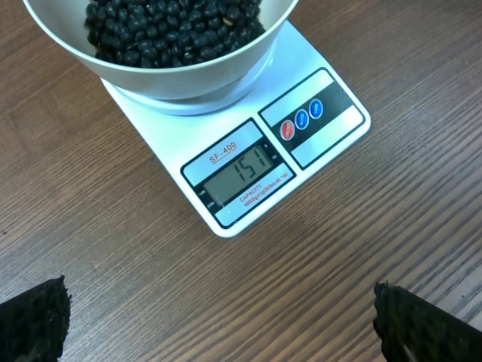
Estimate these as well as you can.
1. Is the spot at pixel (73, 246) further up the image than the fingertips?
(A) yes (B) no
(A)
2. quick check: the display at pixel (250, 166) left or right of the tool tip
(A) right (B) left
(A)
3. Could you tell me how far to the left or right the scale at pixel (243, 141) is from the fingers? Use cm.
Right by 1.0 cm.
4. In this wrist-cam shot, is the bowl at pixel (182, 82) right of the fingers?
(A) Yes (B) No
(B)
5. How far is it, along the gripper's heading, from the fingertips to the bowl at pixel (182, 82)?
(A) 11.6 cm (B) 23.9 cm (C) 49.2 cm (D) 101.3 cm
(A)
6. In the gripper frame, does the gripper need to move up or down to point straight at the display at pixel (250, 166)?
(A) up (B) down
(B)
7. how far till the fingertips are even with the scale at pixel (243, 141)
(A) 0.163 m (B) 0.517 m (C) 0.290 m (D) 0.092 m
(A)
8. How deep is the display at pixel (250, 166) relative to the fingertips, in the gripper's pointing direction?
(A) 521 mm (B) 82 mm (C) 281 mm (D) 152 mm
(D)
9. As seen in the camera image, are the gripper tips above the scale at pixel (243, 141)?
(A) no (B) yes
(A)
